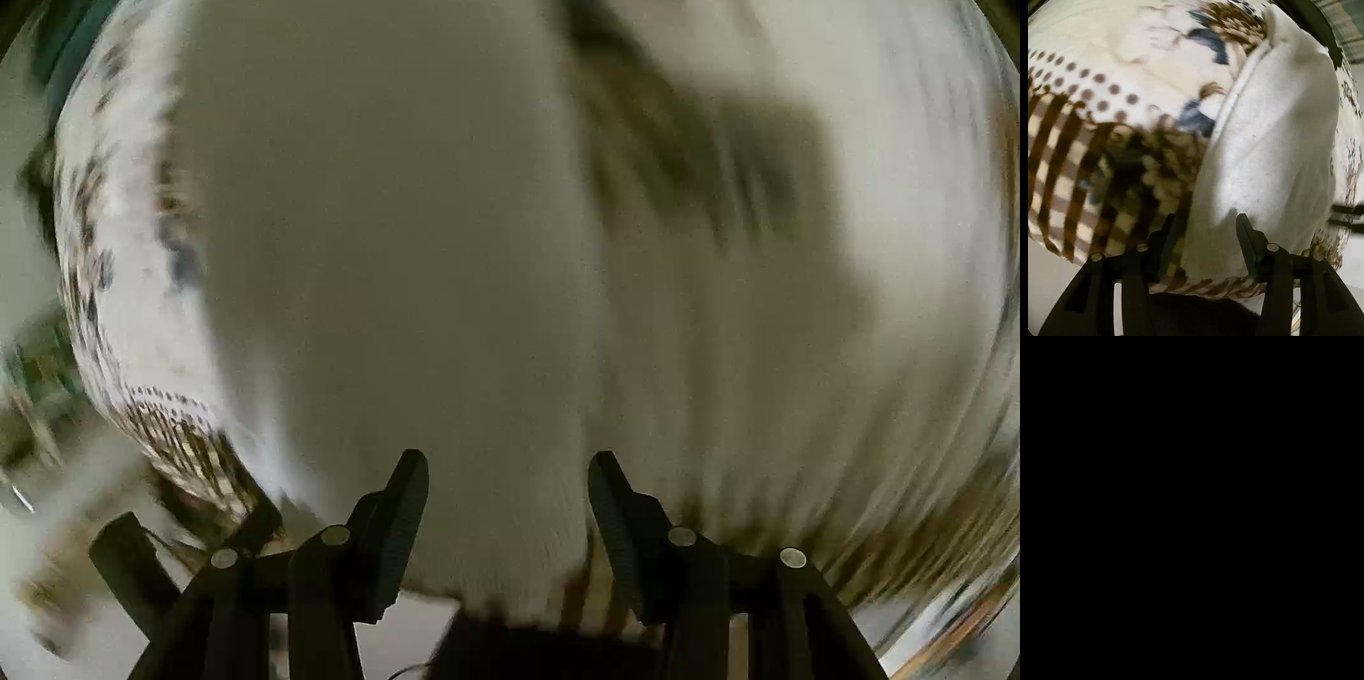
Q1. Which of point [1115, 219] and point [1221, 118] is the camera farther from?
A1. Point [1221, 118]

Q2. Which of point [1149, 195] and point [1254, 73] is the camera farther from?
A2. Point [1254, 73]

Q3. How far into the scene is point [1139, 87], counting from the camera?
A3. Approximately 13.8 cm

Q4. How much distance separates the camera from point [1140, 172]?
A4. Approximately 14.2 cm

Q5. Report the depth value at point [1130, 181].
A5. Approximately 13.9 cm

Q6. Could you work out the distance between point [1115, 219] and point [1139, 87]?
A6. Approximately 13.1 cm

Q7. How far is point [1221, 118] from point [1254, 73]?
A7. Approximately 8.8 cm

